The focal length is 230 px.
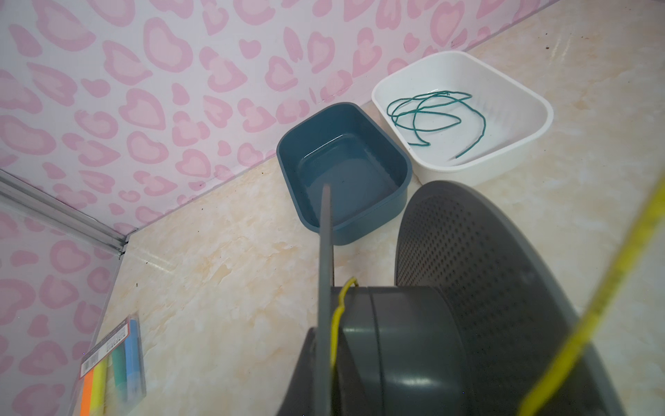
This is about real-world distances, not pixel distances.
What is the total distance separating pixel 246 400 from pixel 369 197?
0.299 meters

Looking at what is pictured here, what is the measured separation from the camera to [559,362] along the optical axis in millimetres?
62

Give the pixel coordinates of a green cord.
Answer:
[431,94]

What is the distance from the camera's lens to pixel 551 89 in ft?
1.188

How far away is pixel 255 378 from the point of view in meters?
0.289

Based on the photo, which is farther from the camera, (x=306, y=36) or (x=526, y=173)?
(x=306, y=36)

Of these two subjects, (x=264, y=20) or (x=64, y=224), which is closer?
(x=264, y=20)

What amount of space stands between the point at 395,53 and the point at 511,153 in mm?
338

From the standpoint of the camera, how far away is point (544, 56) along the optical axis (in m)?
0.405

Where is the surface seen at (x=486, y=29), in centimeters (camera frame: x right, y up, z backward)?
(35.8, 36.5, -51.0)

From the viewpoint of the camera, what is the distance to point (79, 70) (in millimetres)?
377

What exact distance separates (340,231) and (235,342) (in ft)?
0.680

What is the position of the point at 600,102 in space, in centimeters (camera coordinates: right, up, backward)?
(38.3, 13.6, -32.2)

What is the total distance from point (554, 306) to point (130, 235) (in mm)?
778

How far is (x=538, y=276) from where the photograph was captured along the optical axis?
69mm

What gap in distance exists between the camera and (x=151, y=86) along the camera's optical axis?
0.418 metres

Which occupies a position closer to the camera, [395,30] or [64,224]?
[395,30]

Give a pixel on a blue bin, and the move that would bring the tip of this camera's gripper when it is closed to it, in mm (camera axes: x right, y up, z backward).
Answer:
(359, 223), offset (46, 33, -202)

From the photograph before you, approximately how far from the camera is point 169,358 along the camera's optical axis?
34.7 cm
